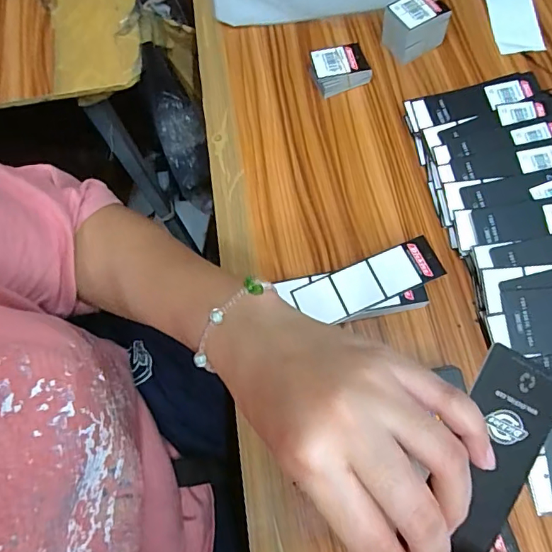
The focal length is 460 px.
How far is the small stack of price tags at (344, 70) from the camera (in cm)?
46.2
